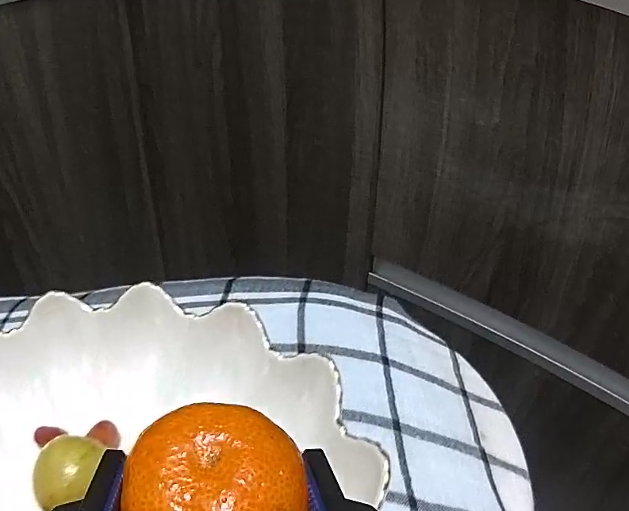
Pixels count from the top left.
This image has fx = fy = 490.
distance the spot at [316, 259] and the spot at [427, 195]
Answer in cm. Return JSON.
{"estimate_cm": 17.6}
Say the depth of the spot at [316, 259]. Answer in cm. Return JSON.
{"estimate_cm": 59.1}
So which is further, the spot at [597, 190] or the spot at [542, 287]? Return JSON.
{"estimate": "spot at [542, 287]"}
Could you estimate how far the spot at [427, 195] is from the camera (cm)? Return JSON.
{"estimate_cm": 46.6}
Is the separation between the spot at [121, 234] and the camera under 170 cm? Return JSON.
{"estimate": true}
Report the depth value at the spot at [147, 188]. Answer in cm. Return JSON.
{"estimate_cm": 72.6}
Using depth, how far is the spot at [542, 287] from the spot at [121, 234] (cm)? Return JSON.
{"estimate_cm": 59.0}
